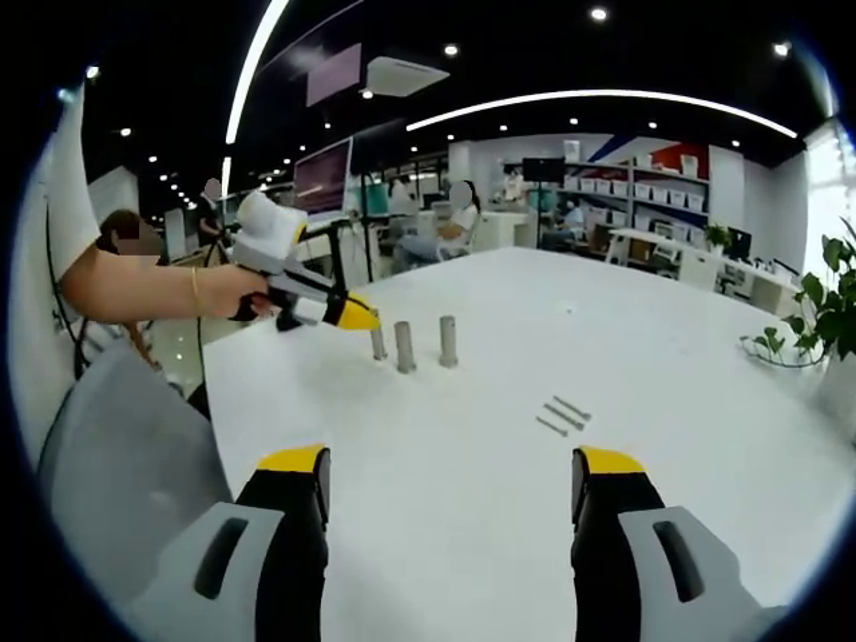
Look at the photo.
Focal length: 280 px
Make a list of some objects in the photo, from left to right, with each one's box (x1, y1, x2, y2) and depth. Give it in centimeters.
computer monitor: [294, 138, 353, 218]; 74.9 cm
metal cylinder: [370, 328, 387, 361]; 38.4 cm
metal cylinder: [395, 321, 416, 373]; 35.6 cm
metal cylinder: [440, 316, 457, 368]; 36.5 cm
white storage box: [611, 179, 627, 197]; 390.6 cm
white storage box: [611, 210, 627, 227]; 412.5 cm
white storage box: [634, 183, 651, 201]; 362.1 cm
white storage box: [651, 186, 669, 203]; 340.4 cm

